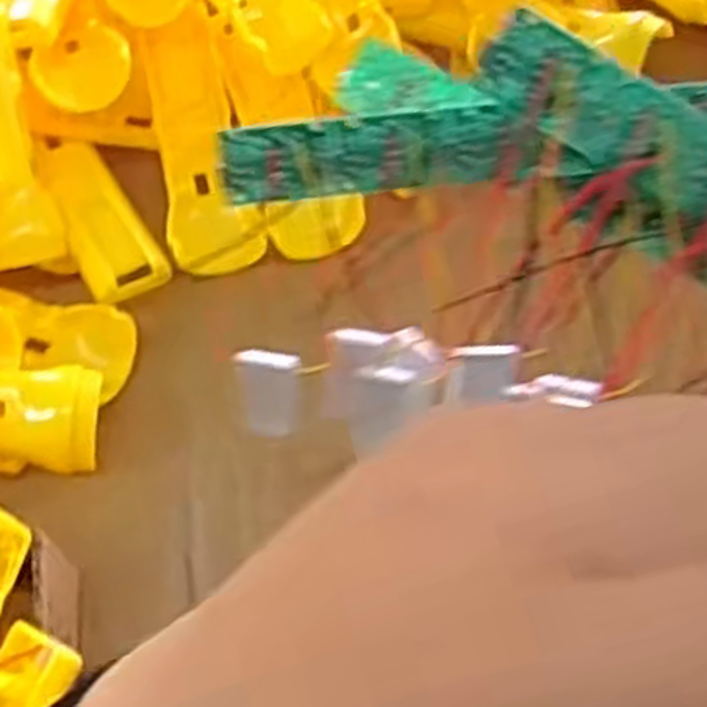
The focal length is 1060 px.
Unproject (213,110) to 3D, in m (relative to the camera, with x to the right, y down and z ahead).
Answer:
(-0.078, -0.136, 0.590)

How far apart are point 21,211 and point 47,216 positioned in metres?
0.014

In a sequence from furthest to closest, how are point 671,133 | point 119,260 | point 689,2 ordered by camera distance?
1. point 689,2
2. point 119,260
3. point 671,133

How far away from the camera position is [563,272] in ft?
1.114

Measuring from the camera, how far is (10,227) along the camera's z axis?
1.801 ft

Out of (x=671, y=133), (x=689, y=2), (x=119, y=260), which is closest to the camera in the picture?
(x=671, y=133)

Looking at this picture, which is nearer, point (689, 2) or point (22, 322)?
point (22, 322)

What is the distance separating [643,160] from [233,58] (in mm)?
347

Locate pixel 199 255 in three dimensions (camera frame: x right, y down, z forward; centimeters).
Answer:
(-8.1, -5.2, 55.4)

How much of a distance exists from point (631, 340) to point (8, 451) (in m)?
0.300

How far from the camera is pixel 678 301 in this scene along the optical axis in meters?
0.344

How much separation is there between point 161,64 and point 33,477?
24.2 cm

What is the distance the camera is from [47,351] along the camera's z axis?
54.7cm

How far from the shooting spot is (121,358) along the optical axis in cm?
54.1

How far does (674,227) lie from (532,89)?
65 mm

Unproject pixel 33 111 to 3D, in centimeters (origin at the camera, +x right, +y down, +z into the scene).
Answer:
(-17.6, -13.3, 57.8)

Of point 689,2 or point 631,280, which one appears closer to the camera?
point 631,280

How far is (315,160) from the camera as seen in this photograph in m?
0.324

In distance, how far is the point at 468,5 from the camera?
1.995 feet

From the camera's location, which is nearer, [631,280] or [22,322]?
[631,280]

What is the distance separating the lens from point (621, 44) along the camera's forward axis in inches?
22.66

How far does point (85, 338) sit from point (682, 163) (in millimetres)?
330

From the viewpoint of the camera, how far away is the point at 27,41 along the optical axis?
1.811 feet
